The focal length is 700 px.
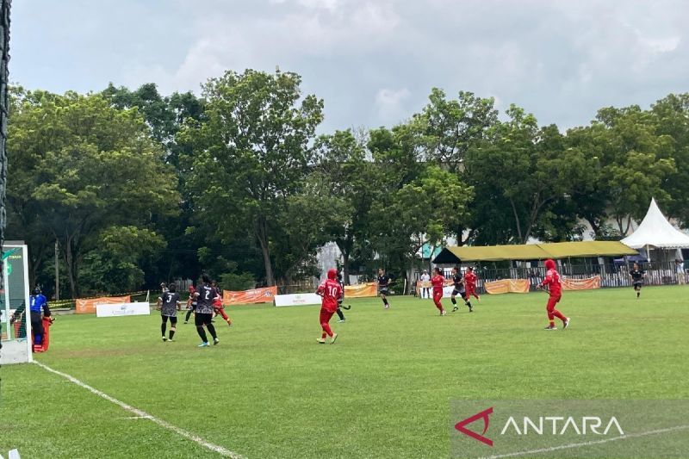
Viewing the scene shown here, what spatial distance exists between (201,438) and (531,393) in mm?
4101

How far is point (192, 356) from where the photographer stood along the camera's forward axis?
1502cm

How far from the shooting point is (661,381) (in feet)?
30.5

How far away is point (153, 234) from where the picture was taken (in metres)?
49.3

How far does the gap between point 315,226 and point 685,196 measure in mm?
31945

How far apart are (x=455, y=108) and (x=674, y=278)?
69.9ft

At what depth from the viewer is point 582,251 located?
49.8 m

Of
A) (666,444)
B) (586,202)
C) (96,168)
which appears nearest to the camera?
(666,444)

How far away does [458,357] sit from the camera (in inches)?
501

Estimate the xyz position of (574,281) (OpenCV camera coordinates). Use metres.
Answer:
(15.53, 3.48, 46.91)

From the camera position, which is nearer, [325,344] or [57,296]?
[325,344]

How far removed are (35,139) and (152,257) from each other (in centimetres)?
1997

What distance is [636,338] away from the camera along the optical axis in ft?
48.6

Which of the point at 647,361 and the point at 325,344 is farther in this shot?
the point at 325,344

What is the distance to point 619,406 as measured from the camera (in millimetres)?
7707

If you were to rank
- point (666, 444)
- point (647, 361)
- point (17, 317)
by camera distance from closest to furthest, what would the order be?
point (666, 444)
point (647, 361)
point (17, 317)

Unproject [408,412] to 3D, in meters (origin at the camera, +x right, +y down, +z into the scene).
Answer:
(0.73, 2.08, 7.93)

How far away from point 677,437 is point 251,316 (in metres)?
25.9

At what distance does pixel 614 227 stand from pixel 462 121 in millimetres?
20816

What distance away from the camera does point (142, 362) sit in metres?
14.3

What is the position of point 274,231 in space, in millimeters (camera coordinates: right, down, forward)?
(-5367, 132, 53188)

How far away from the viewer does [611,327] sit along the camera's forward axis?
58.6 ft

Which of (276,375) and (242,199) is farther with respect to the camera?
(242,199)
